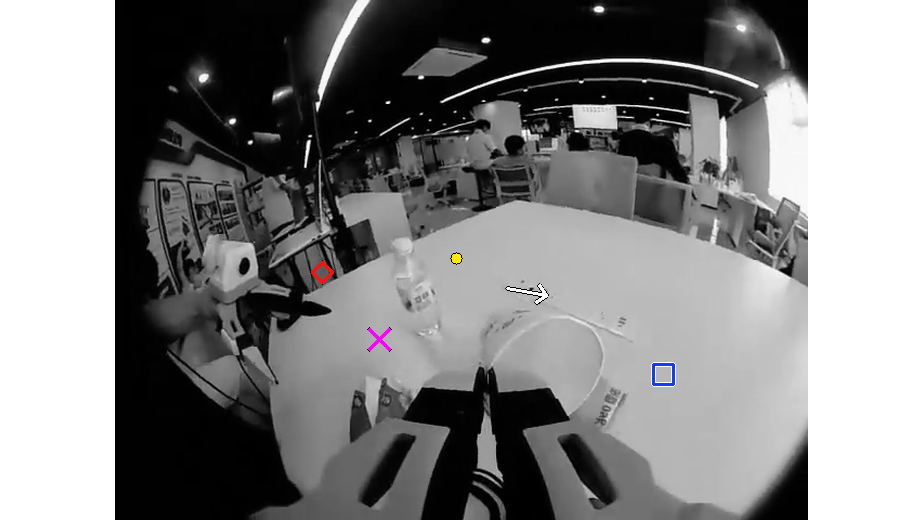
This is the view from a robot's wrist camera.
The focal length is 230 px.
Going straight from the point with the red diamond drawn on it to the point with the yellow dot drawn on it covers 162 cm.
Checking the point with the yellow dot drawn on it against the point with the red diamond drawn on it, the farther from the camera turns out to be the point with the red diamond drawn on it.
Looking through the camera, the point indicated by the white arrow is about 46 cm away.
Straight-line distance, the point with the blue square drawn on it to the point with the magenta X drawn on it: 51 cm.
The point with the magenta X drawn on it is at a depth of 40 cm.
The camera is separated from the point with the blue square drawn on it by 24 cm.
